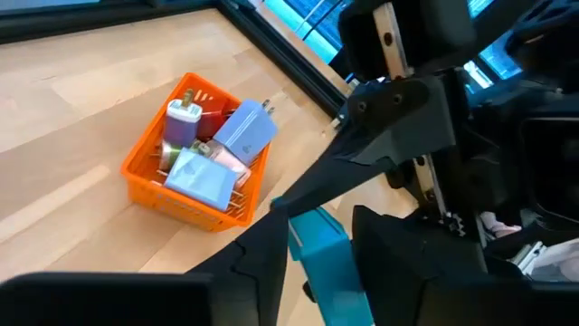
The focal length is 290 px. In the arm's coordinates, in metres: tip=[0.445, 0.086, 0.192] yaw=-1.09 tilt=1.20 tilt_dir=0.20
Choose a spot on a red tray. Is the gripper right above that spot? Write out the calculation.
Red tray: pixel (194, 167)
Spot straight below the gripper: (317, 218)
Gap right in the image ≈ -0.024 m
Gap up in the image ≈ 0.114 m
Image right, in the arm's axes = (cos(yaw), sin(yaw)) = (cos(-1.09), sin(-1.09)) = (0.462, -0.887)
Image up, in the arm's axes = (-sin(yaw), cos(yaw)) = (0.887, 0.462)
Move = gap right * image right + gap up * image up = -0.024 * (0.462, -0.887) + 0.114 * (0.887, 0.462) = (0.090, 0.074) m
Goal = tip + move = (0.445, 0.086) + (0.090, 0.074) = (0.535, 0.160) m
Distance to move = sqrt(0.090^2 + 0.074^2) = 0.117 m
Lined up (within 0.02 m)? 0.117 >= 0.02, so no
